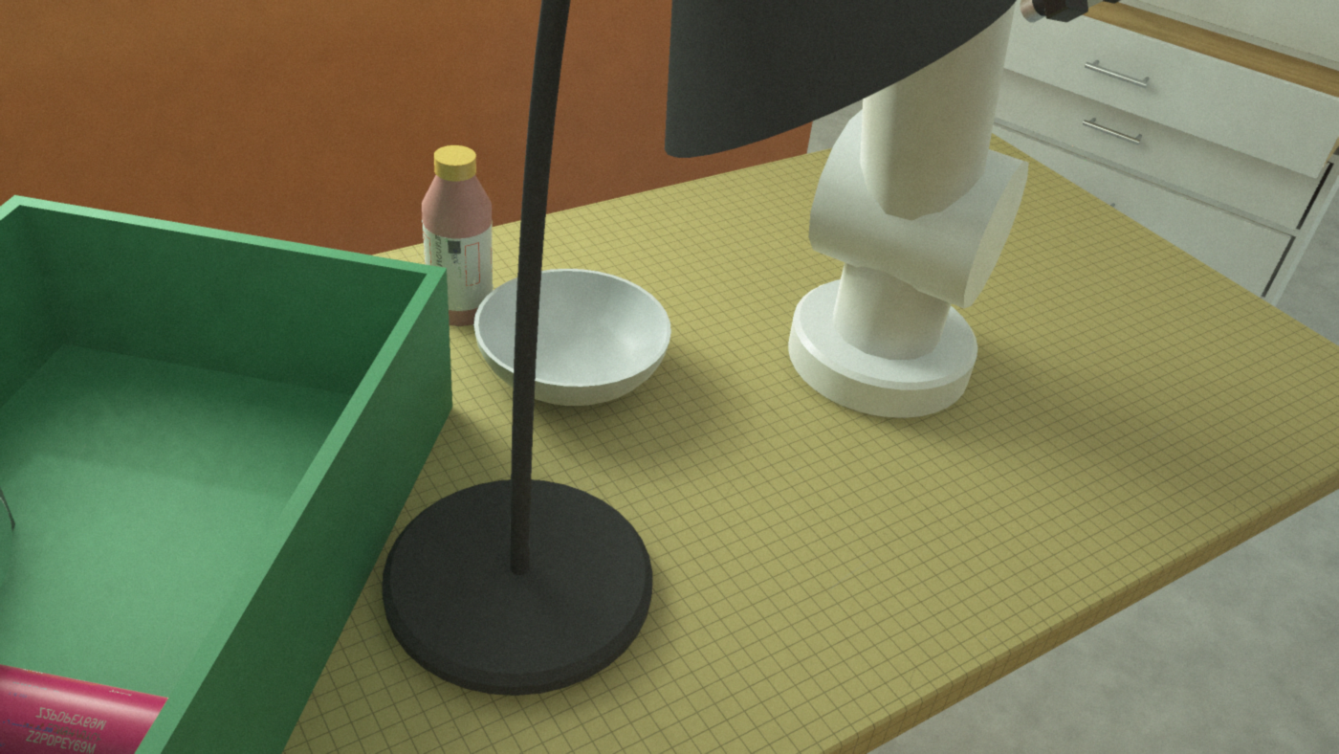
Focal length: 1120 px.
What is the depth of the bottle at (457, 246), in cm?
88.4
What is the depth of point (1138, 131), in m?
2.188
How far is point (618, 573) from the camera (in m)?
0.675
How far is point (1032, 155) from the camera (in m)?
2.349
